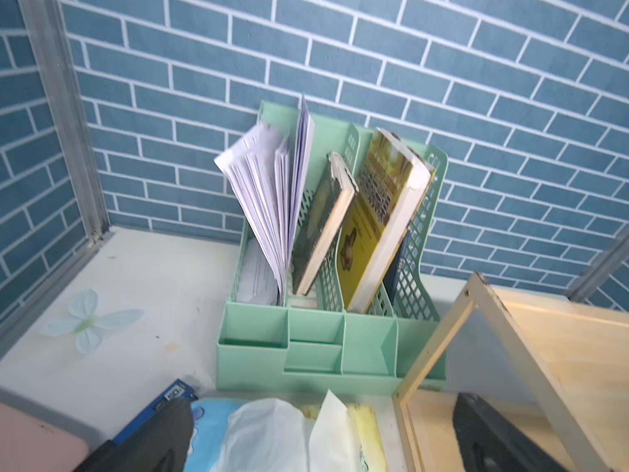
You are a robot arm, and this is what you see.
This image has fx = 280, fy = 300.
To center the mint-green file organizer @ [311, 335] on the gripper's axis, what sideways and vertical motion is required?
0.017 m to the left and 0.216 m down
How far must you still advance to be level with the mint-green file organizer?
0.250 m
